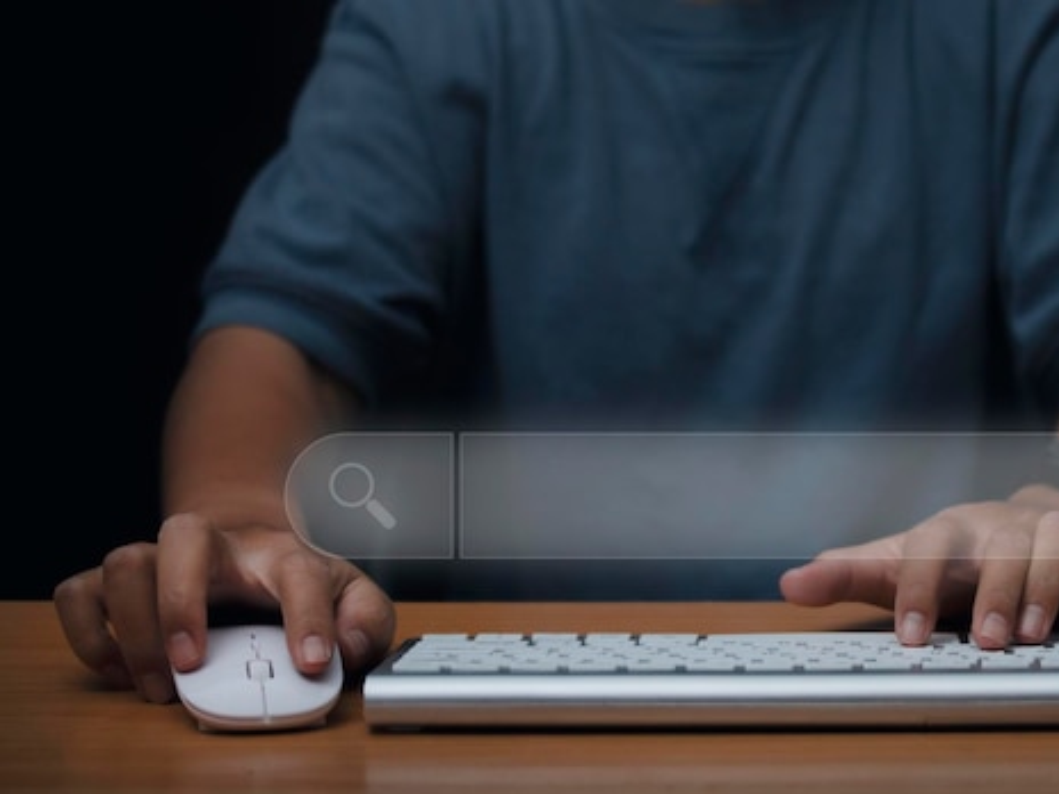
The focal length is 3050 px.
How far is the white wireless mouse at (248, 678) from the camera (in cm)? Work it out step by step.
Edges: (173, 678), (344, 678)
Real size ~ 5.4 cm
Size in pixels = 344 - 173 = 171 px
Depth = focal length * real size / size in pixels = 3050 * 5.4 / 171 = 96.3 cm
